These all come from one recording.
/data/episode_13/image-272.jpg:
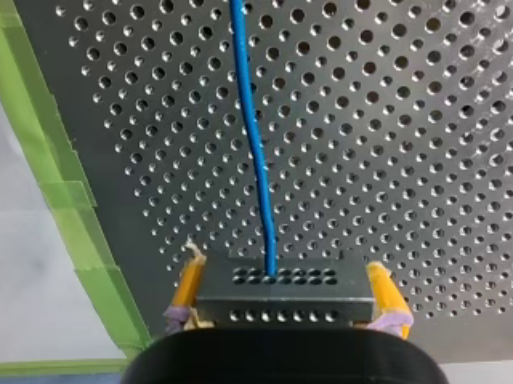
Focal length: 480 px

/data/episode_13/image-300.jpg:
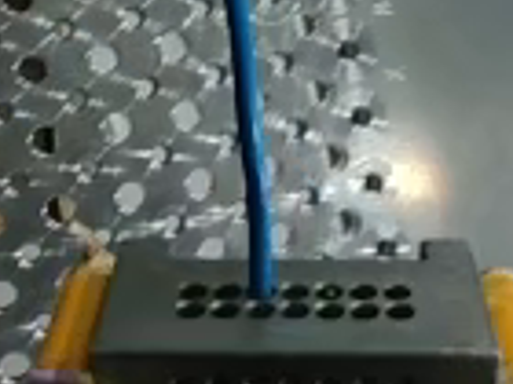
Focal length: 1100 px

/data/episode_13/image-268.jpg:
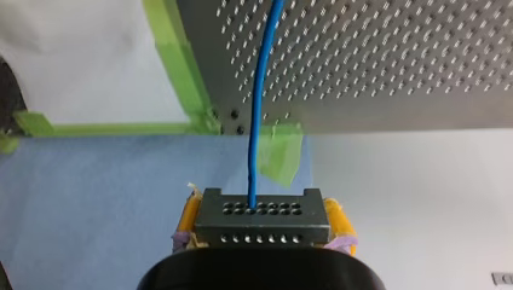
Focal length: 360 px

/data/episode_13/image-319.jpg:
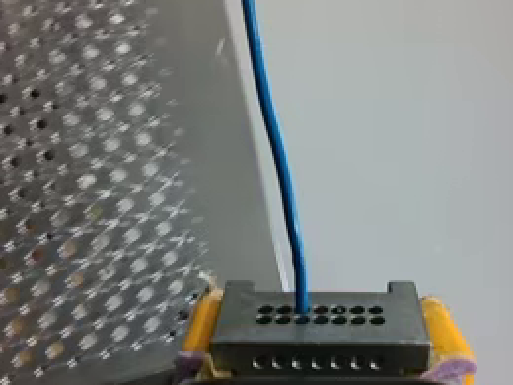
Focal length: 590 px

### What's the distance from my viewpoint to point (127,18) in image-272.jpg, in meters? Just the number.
0.310

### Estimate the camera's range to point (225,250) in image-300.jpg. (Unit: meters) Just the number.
0.319

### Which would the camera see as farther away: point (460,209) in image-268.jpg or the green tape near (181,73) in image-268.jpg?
point (460,209) in image-268.jpg

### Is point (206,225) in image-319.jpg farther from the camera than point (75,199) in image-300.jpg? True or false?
true

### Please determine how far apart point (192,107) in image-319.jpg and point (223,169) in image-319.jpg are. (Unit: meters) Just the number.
0.046

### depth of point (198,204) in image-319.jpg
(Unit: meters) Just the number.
0.411

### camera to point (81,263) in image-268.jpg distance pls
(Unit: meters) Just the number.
0.750

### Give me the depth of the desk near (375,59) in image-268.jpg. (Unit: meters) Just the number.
0.400

